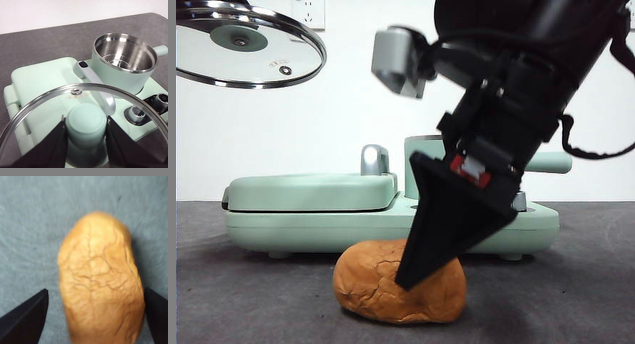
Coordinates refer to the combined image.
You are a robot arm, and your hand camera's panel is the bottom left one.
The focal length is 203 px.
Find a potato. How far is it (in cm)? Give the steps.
Location: (101, 283)
Endpoints: (60, 293), (139, 276)
Apparent size = √((139 - 60)² + (293 - 276)²) = 81 px
Actual size ≈ 4.5 cm
Depth = focal length · actual size / apparent size = 203 · 4.5 / 81 = 11.3 cm
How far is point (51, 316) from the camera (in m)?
0.152
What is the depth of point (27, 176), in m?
0.175
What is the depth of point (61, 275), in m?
0.115
